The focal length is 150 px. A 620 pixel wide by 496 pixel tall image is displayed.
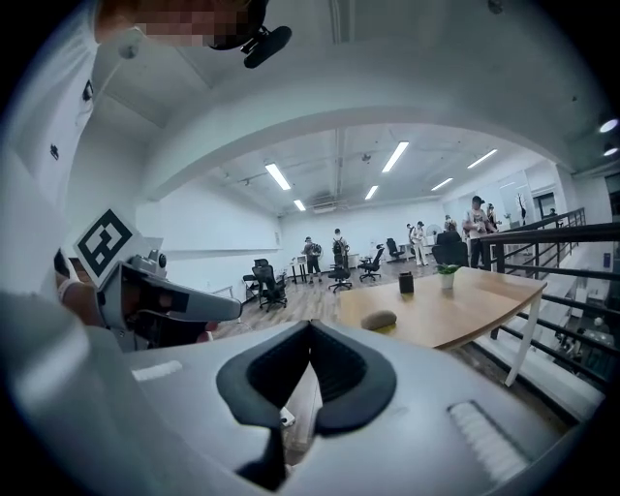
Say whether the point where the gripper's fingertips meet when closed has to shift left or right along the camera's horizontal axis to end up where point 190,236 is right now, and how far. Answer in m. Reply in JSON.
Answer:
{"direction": "left", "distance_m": 2.202}

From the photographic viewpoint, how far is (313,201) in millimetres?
5845

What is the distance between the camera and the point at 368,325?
544 mm

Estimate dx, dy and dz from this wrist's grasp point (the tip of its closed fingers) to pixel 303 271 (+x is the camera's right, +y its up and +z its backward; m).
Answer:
(-0.244, -0.889, -5.433)

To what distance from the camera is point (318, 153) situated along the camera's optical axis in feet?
10.323

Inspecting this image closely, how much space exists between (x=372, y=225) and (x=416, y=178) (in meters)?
2.702

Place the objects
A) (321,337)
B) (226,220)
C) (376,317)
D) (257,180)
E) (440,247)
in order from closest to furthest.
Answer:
1. (321,337)
2. (376,317)
3. (440,247)
4. (226,220)
5. (257,180)

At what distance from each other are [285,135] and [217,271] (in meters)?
2.997

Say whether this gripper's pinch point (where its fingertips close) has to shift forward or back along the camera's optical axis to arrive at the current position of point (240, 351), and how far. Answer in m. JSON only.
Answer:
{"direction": "back", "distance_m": 0.044}

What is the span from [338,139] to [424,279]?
3068 millimetres

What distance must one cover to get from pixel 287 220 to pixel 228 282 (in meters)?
3.750

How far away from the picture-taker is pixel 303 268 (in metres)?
5.549

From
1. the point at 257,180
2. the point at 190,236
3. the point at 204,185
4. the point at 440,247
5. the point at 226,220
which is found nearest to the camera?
the point at 440,247

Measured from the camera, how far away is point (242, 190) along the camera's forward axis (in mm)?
3953

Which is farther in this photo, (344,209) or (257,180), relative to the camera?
(344,209)

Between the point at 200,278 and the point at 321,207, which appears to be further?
the point at 321,207

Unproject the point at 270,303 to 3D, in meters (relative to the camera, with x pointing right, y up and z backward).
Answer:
(-0.971, -1.391, -3.397)

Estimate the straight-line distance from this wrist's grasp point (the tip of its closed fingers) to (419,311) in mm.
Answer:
758

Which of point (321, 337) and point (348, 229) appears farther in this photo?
point (348, 229)

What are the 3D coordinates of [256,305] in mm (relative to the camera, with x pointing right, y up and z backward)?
(-1359, -1473, -3414)

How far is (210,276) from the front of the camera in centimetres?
267.7

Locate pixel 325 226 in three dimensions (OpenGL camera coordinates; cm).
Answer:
(64.0, 85.7, -588.3)

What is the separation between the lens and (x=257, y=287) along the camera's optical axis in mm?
3740

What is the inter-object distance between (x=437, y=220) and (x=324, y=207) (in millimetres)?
4953

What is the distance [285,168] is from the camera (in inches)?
131.04

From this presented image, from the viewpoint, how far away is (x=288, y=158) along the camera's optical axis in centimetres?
313.8

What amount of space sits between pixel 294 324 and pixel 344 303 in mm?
896
